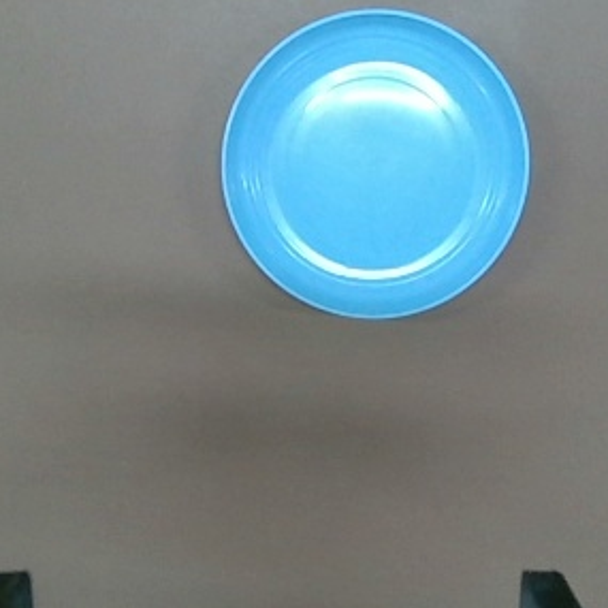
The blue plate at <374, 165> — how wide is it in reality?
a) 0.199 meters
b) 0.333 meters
a
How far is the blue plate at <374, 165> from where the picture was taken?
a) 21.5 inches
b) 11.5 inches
a
